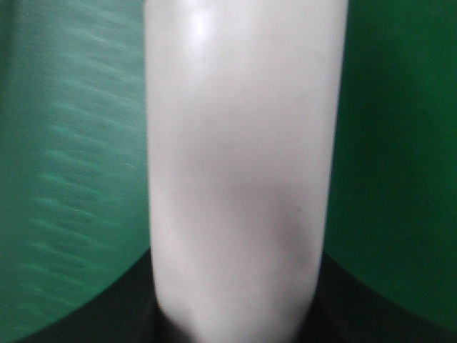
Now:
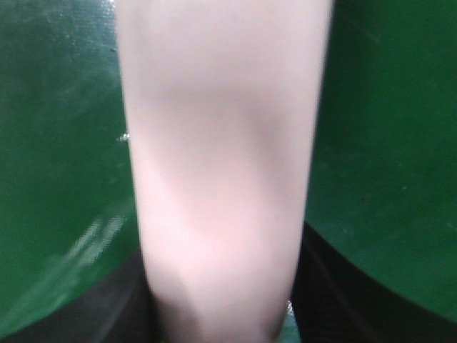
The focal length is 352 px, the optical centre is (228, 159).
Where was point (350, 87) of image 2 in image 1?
[345, 218]
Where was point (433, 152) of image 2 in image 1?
[388, 251]
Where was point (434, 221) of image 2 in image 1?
[394, 288]
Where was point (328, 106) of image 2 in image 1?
[335, 226]
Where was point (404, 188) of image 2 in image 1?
[376, 269]
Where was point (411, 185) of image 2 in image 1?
[380, 268]
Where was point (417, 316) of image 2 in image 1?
on the gripper
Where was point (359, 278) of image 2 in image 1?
on the gripper
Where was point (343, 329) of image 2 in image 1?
on the gripper
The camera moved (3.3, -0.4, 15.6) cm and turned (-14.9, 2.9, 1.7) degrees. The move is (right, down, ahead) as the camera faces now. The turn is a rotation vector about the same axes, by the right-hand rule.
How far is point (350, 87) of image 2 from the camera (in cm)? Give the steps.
In image 1: (345, 218)
Lens distortion: small
Corrected for the turn = (345, 218) rotated by (14.9, -2.9, -1.7) degrees = (325, 122)
Parallax in y = 122 - 87 = 35 px
Pixels from centre = 122 - 159 = -37 px
Depth = (focal length * move down - pixels from centre * move ahead) / parallax = (352 * (-0.4) - (-37) * 15.6) / 35 = (-140.8 - (-577.2)) / 35 = 436.4 / 35 = 12.5 cm
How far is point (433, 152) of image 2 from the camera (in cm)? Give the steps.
In image 1: (388, 251)
Lens distortion: small
Corrected for the turn = (388, 251) rotated by (14.9, -2.9, -1.7) degrees = (364, 152)
Parallax in x = 364 - 433 = -69 px
Pixels from centre = 364 - 228 = 136 px
Depth = (focal length * move right - pixels from centre * move ahead) / parallax = (352 * 3.3 - 136 * 15.6) / (-69) = (1161.6 - 2121.6) / (-69) = -960 / (-69) = 13.9 cm
